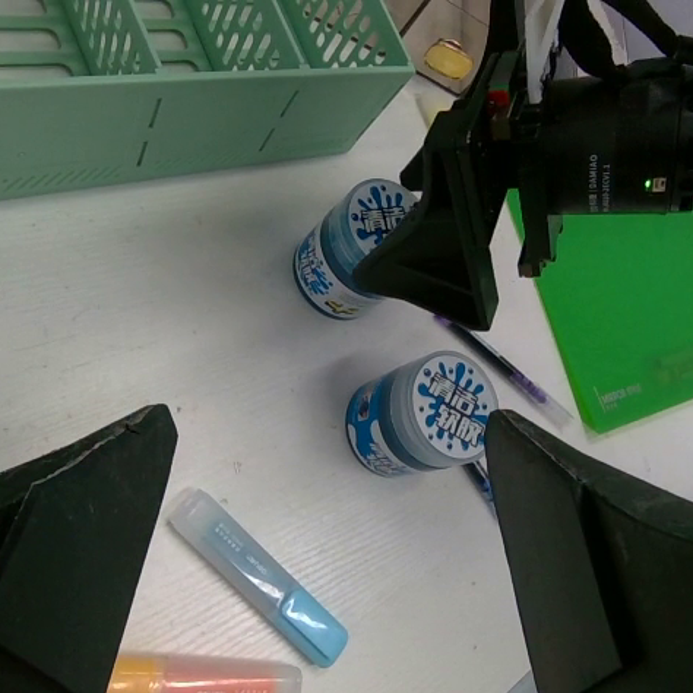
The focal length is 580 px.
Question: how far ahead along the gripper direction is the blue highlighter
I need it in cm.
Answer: 1.7 cm

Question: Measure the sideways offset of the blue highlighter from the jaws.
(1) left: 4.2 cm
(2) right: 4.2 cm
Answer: 1

